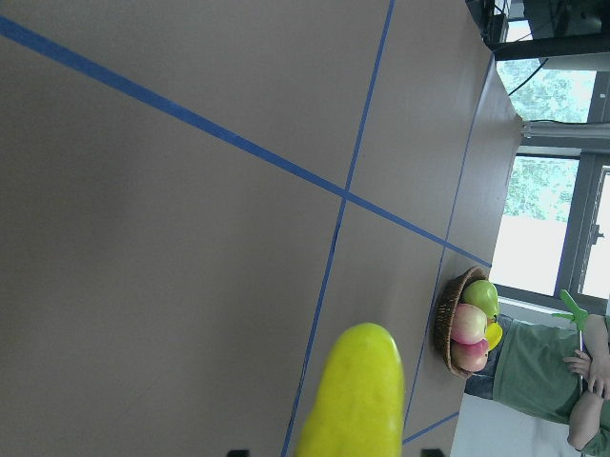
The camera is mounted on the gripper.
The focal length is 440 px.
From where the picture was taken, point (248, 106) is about 399 millimetres away.
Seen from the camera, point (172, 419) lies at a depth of 387 millimetres.
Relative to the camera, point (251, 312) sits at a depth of 447 millimetres.
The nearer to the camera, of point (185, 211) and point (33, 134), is point (33, 134).
